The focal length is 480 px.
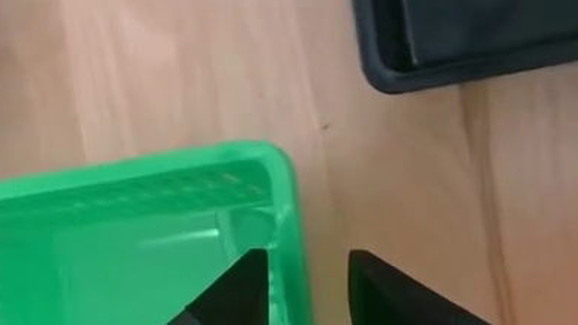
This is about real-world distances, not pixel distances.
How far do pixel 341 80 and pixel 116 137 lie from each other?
0.089 meters

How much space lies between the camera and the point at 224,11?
0.179m

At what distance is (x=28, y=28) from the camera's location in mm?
193

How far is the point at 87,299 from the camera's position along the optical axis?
0.175 metres

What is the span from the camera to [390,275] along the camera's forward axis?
91mm

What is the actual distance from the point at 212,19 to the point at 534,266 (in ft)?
0.461

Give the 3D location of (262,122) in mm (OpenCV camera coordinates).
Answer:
(-10, -14, 174)

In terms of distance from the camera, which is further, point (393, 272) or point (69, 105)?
point (69, 105)

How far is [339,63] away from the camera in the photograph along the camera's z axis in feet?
0.558

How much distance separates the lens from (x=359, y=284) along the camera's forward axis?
96 millimetres

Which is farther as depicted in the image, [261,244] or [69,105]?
[69,105]

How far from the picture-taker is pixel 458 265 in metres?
0.160

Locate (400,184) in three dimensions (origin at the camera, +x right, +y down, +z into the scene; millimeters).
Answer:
(38, 8, 164)

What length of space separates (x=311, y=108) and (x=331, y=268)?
0.057m

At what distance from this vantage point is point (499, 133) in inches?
6.28

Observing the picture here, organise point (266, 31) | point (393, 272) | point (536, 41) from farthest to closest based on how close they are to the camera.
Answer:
point (266, 31)
point (536, 41)
point (393, 272)

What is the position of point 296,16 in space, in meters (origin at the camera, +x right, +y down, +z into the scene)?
(0.002, -0.052, 0.174)

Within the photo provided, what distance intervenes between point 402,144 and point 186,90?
0.267 feet

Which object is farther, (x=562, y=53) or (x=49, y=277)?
(x=49, y=277)

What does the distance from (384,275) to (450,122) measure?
87 mm

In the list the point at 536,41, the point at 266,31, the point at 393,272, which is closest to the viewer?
the point at 393,272

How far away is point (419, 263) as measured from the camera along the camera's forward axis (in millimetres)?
162

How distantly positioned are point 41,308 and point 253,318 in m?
0.140
